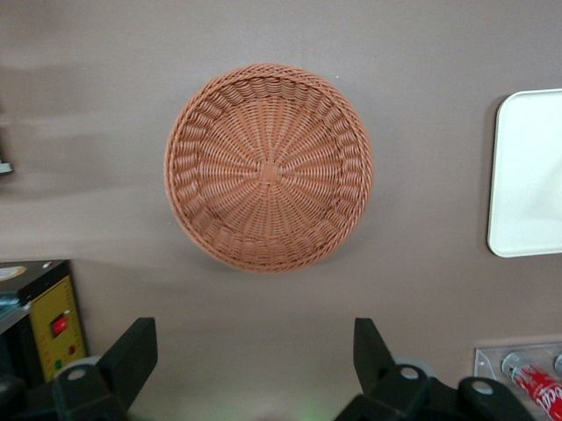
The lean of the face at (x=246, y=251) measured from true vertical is 34 deg.
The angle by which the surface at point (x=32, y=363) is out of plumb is 13 deg.
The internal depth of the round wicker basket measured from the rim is 4.5 cm.
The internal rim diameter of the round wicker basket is 27.5 cm.
